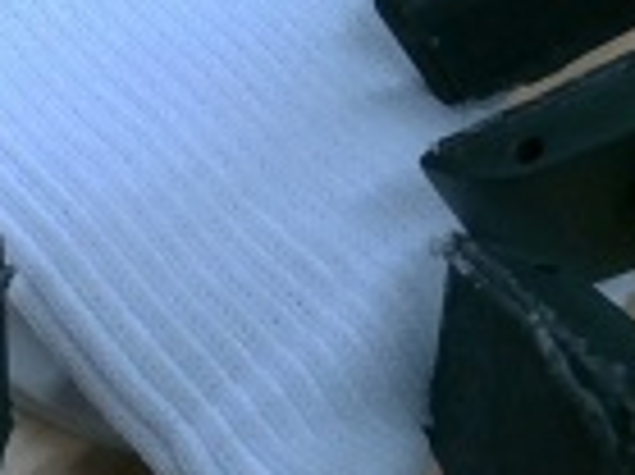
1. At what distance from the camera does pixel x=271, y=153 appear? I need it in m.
0.125 m
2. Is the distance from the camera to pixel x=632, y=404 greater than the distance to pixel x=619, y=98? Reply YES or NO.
NO
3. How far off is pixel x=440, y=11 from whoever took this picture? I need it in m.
0.128 m
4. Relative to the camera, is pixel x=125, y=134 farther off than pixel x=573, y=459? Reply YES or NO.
YES
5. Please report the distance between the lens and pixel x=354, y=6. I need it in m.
0.144 m
